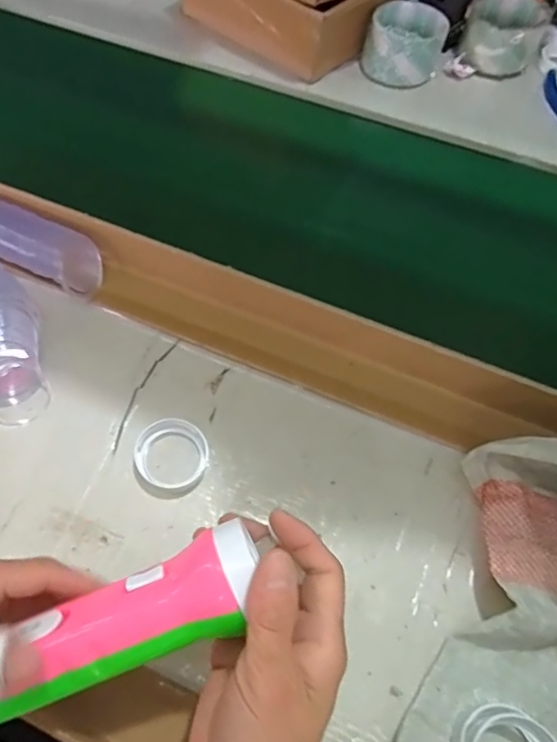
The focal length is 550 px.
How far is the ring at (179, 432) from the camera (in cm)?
41.1
